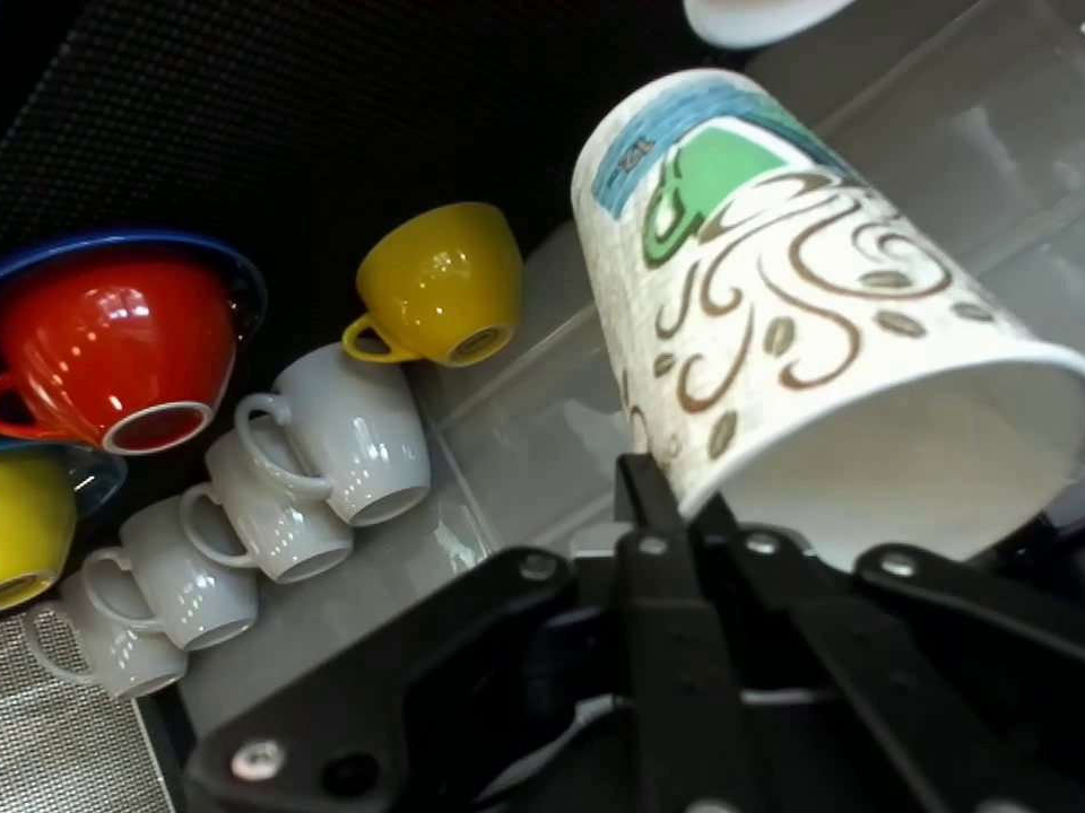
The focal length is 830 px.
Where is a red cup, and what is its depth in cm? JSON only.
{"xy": [113, 338], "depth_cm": 32.3}
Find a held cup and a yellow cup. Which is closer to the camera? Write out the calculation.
Held cup: pixel (805, 259), depth ≈ 15.2 cm
Yellow cup: pixel (443, 277), depth ≈ 42.8 cm
Compare the depths: 15.2 < 42.8
Answer: held cup
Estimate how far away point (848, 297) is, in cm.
14.3
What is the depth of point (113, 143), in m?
0.290
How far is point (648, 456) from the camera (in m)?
0.163
